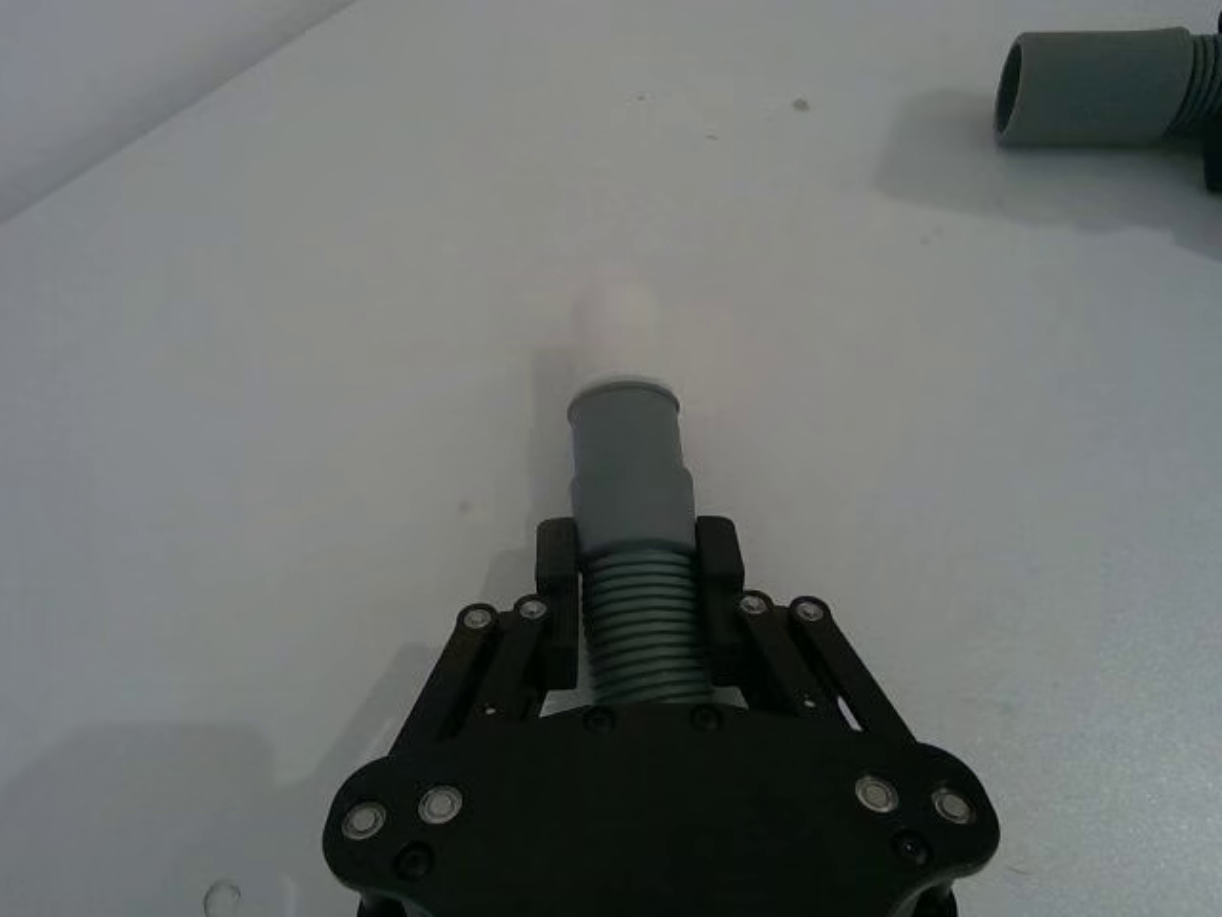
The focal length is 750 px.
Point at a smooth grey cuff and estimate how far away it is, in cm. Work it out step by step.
Pixel: (629, 459)
Edges: (573, 469), (682, 462)
Apparent span = √((682 − 573)² + (469 − 462)²) = 109 px
True span ≈ 2.4 cm
Distance from the camera = focal length × true span / apparent span = 750 × 2.4 / 109 = 16.5 cm
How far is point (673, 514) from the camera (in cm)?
15.7
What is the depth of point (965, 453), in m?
0.19
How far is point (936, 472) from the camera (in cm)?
18.4
